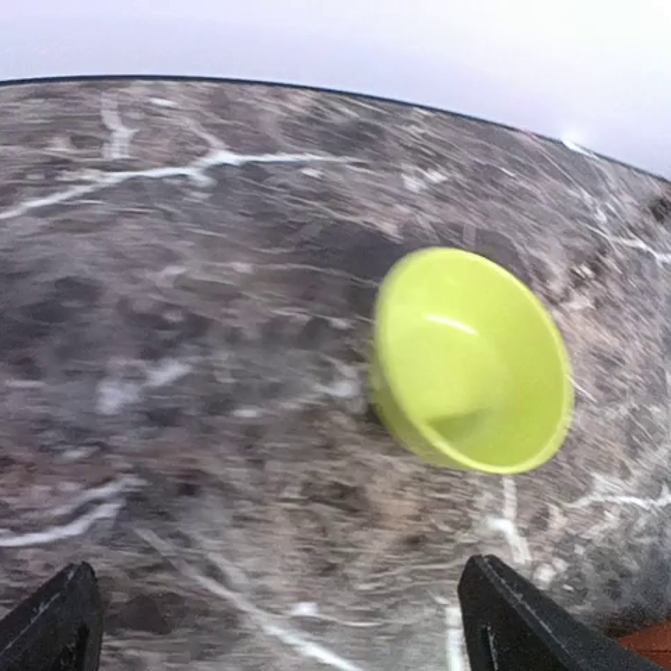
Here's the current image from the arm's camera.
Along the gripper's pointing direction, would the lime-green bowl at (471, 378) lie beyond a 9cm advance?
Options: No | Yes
Yes
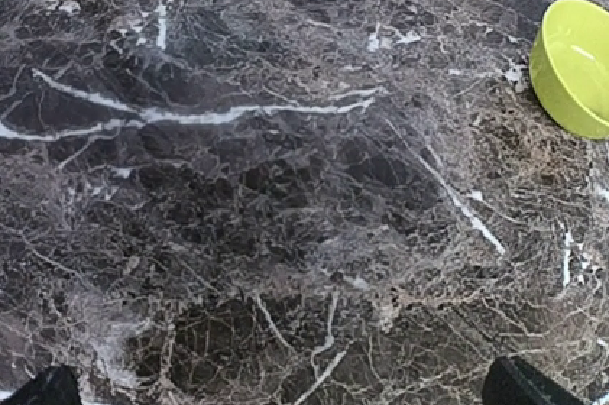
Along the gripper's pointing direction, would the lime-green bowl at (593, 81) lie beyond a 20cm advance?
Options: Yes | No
Yes
